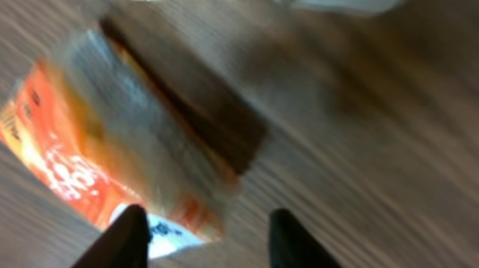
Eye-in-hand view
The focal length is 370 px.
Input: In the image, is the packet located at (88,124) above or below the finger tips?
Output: Above.
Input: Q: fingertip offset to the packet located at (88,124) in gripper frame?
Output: Left: 38mm; up: 17mm; forward: 22mm.
